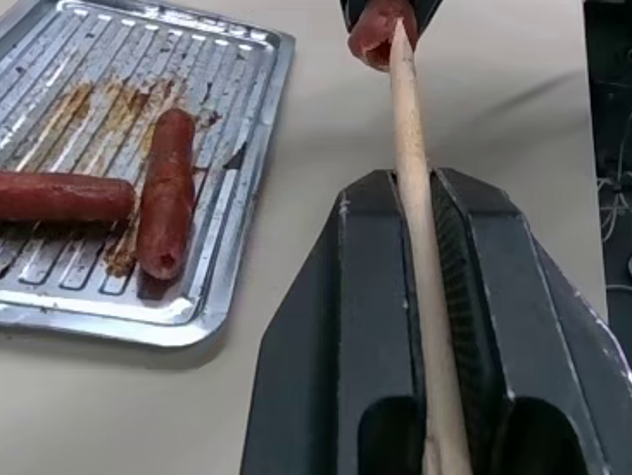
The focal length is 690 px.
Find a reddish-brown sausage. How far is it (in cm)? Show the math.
Location: (170, 187)
Edge pixels: (142, 192), (193, 197)
Span in pixels = sqrt((193 - 142)**2 + (197 - 192)**2) = 51 px
Actual span ~ 1.7 cm
Distance = focal length * actual span / span in pixels = 690 * 1.7 / 51 = 23.0 cm
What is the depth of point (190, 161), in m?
0.25
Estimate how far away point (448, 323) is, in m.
0.07
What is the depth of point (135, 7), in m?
0.37
